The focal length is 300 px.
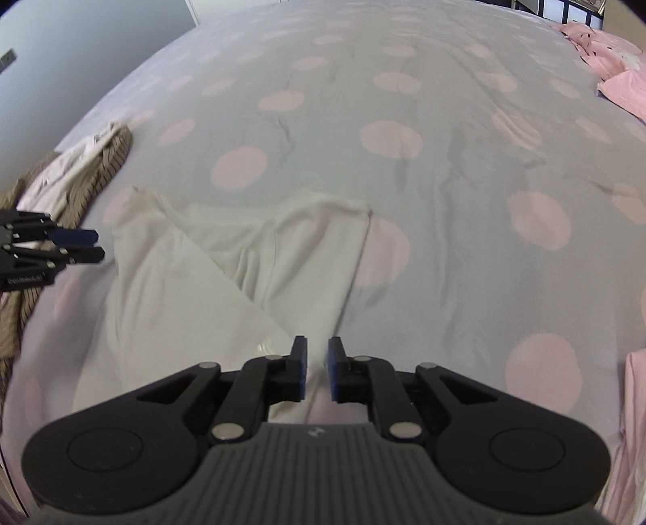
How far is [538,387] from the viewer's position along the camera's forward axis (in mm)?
163

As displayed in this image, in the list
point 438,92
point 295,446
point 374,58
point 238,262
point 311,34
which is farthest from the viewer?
point 311,34

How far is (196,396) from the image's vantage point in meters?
0.072

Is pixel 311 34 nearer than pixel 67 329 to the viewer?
No

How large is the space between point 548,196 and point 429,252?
0.158m

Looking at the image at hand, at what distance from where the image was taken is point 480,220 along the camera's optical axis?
0.238 m

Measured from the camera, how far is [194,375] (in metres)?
0.088

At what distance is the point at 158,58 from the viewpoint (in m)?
0.822

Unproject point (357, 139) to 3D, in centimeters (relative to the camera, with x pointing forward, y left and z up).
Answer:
(31.7, -4.4, 15.0)

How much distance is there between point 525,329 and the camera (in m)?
0.186

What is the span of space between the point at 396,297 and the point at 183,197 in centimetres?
26.0

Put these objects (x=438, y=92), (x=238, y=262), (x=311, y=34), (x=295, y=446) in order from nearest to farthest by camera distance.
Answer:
(x=295, y=446) < (x=238, y=262) < (x=438, y=92) < (x=311, y=34)

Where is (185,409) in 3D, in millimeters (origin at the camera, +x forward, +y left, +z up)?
(64, 32, -34)

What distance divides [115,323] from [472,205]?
36.3 centimetres

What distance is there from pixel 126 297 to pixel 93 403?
11.6 centimetres

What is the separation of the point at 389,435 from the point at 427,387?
0.027 m

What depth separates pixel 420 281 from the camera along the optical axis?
22.3cm

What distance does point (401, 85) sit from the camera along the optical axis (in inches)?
14.41

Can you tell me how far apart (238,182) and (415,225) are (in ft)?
0.631

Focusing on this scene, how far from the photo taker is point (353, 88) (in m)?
0.379

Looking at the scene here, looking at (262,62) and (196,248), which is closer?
(196,248)

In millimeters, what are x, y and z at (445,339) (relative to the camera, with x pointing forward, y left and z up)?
(198, -90, -47)

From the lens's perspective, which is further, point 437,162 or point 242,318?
point 437,162
